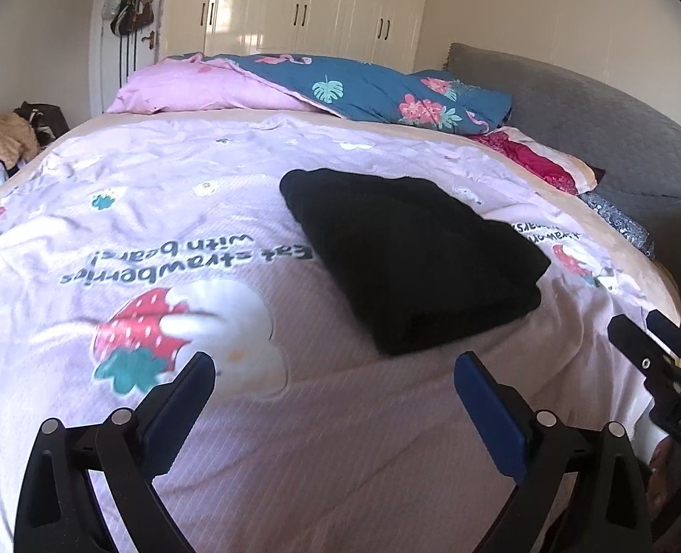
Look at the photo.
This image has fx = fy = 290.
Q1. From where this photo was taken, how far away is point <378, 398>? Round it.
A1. 17 centimetres

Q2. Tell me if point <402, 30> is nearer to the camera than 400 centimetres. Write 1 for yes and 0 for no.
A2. 1

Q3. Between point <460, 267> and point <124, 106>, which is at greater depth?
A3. point <124, 106>

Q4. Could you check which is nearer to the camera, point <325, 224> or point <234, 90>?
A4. point <325, 224>

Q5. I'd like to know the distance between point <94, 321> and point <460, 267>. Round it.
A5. 30 centimetres

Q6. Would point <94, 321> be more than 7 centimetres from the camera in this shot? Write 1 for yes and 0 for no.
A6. 1

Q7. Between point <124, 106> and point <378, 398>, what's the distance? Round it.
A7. 139 centimetres

